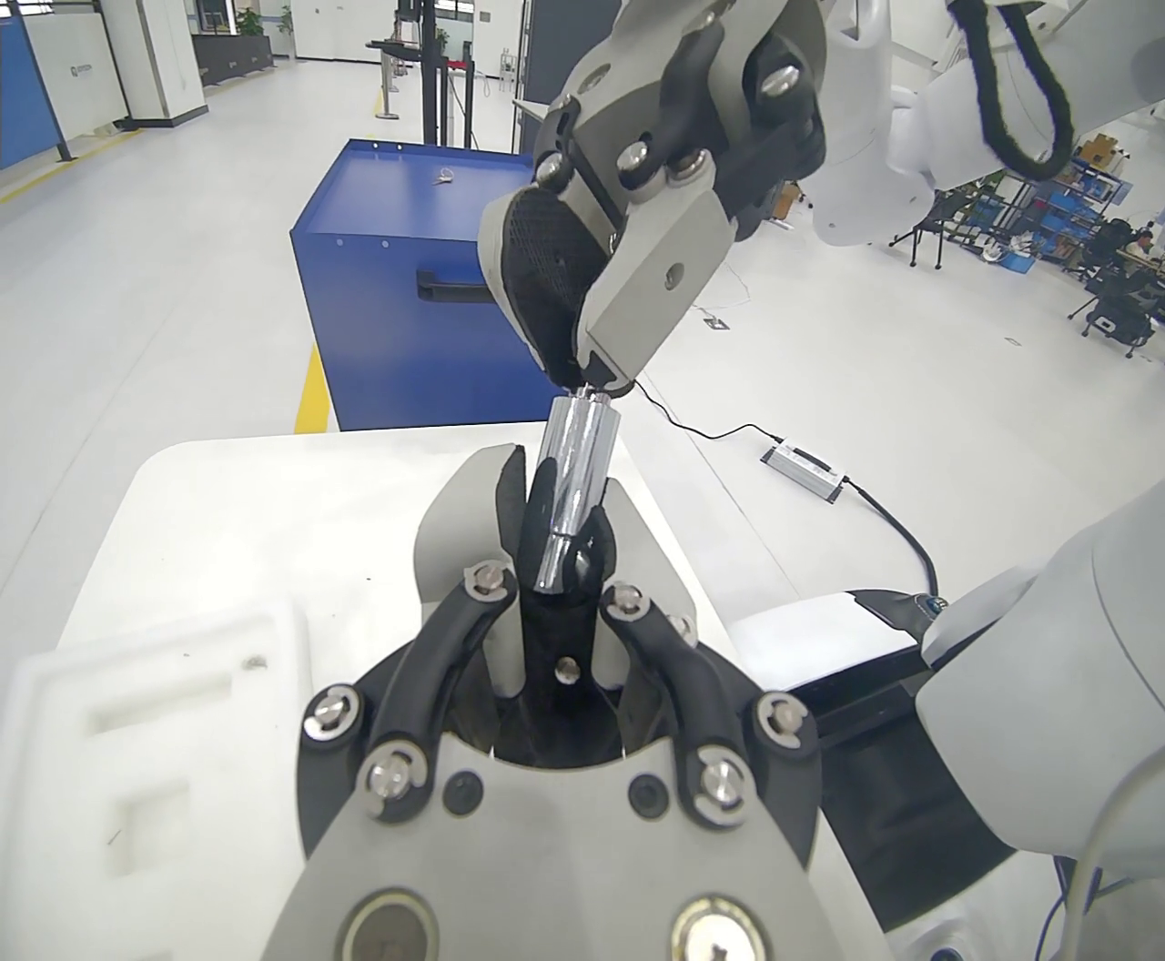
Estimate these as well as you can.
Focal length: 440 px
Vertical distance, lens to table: 0.38 m
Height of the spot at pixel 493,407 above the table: 0.00 m
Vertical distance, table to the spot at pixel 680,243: 0.36 m
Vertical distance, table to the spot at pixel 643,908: 0.32 m
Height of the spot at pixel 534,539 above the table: 0.30 m
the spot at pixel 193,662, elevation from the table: 0.03 m
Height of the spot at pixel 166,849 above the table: 0.03 m
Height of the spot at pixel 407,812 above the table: 0.31 m
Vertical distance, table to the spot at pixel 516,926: 0.31 m
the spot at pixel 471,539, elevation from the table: 0.30 m
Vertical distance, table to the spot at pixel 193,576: 0.00 m
